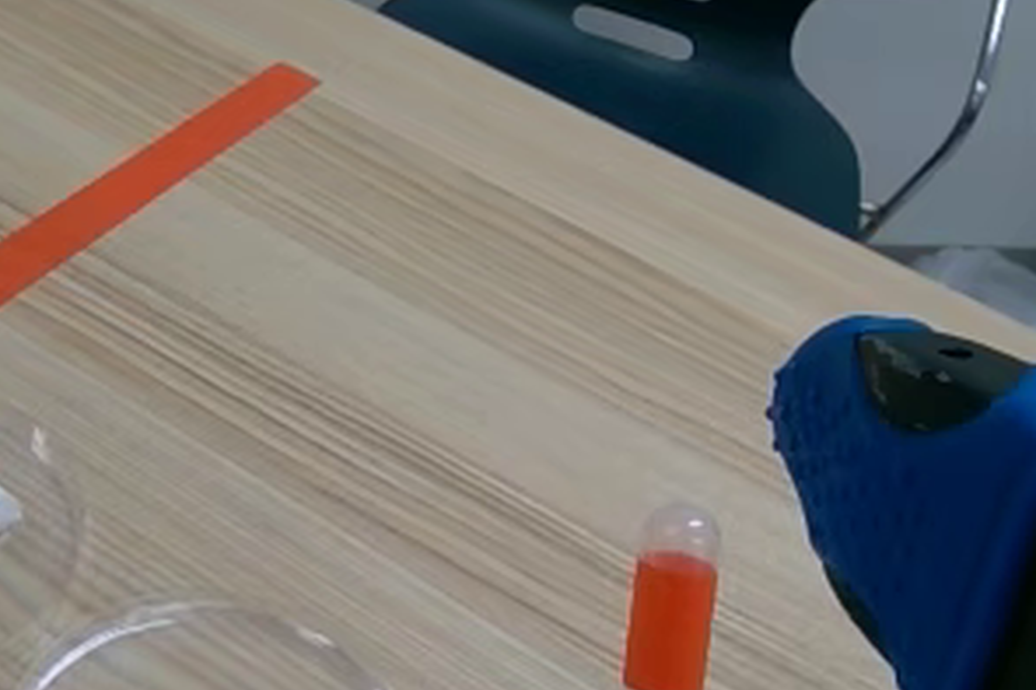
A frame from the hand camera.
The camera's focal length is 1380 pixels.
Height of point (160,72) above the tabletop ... 0.000 meters.
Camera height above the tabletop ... 0.278 meters.
